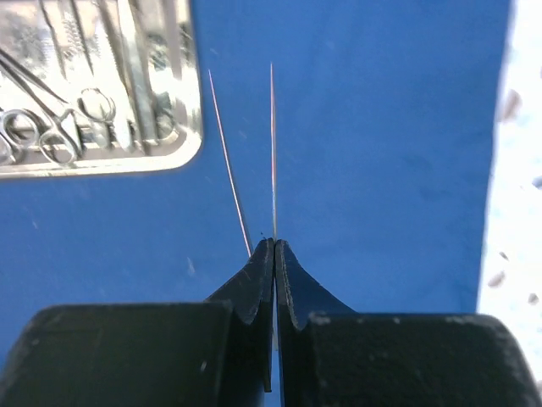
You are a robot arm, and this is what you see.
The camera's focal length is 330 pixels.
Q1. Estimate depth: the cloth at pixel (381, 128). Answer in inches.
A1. Somewhere near 10.9 inches.

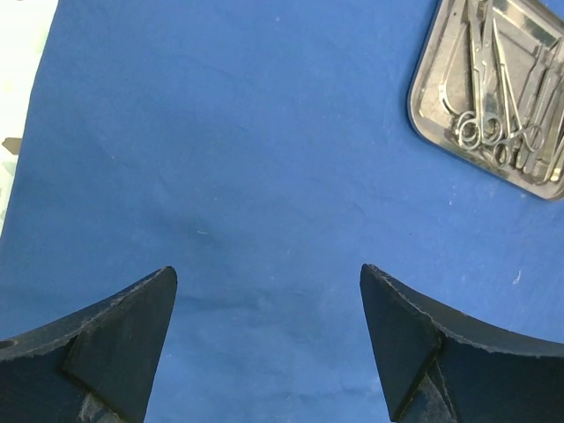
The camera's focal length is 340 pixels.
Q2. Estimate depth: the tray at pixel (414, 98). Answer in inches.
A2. Somewhere near 11.6 inches.

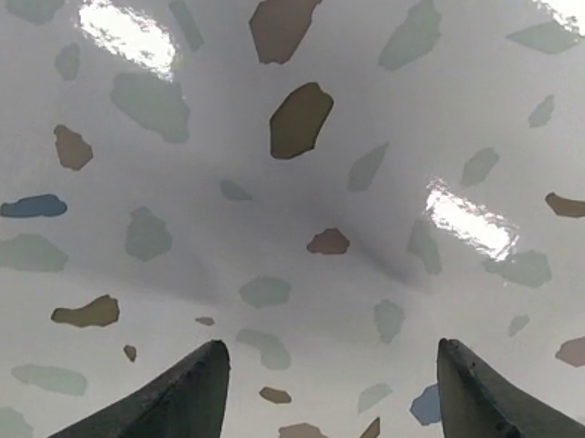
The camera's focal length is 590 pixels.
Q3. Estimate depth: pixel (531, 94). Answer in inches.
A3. Somewhere near 5.3 inches.

